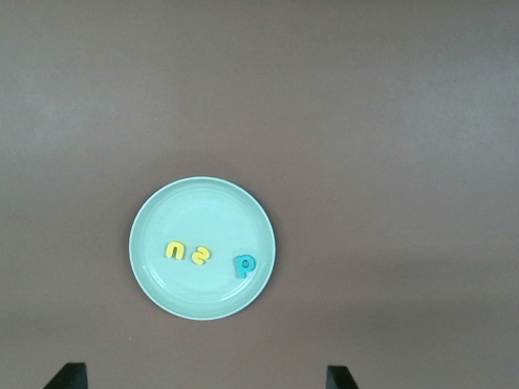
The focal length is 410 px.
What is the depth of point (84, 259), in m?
0.580
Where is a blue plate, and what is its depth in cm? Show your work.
Location: (200, 235)
Opposite edges: (129, 248), (275, 248)
Span in pixels = 275 − 129 = 146 px
Physical span ≈ 19.9 cm
Distance = focal length × physical span ÷ span in pixels = 410 × 19.9 ÷ 146 = 55.9 cm
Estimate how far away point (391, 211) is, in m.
0.571
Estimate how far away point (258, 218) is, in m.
0.555
